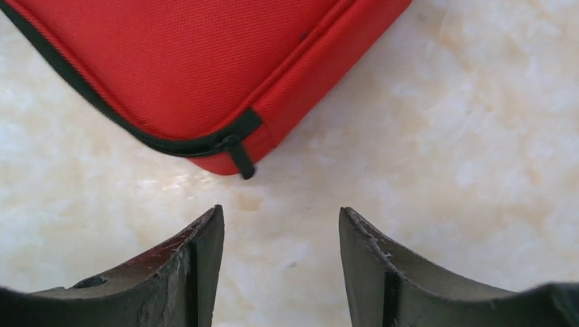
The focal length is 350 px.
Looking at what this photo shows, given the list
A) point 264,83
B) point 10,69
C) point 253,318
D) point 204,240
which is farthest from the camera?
point 10,69

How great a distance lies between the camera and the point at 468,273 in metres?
0.26

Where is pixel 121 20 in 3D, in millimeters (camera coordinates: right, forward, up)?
(-86, 179, 73)

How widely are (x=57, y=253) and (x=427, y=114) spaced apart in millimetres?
304

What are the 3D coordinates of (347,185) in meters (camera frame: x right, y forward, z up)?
(0.044, 0.266, -0.017)

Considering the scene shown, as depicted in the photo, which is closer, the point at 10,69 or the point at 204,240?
the point at 204,240

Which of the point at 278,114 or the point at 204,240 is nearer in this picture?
the point at 204,240

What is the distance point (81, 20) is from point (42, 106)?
0.448 ft

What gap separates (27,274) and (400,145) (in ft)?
0.98

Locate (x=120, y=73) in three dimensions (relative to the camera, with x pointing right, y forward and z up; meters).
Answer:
(-0.087, 0.179, 0.046)

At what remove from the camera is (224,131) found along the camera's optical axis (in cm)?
17.9

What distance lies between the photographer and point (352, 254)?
0.11 meters

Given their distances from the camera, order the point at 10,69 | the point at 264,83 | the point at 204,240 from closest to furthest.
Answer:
1. the point at 204,240
2. the point at 264,83
3. the point at 10,69

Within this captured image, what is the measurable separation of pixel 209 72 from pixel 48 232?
0.636 feet

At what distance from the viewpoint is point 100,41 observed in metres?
0.18

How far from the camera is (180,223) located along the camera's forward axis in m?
0.26

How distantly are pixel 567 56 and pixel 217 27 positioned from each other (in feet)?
0.91

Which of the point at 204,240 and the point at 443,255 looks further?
the point at 443,255

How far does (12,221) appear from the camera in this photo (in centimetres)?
26.6

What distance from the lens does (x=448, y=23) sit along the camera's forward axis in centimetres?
28.3

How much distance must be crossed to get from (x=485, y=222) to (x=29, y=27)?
31.8 cm

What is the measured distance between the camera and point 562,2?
284 millimetres

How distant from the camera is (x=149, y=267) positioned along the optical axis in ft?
0.28
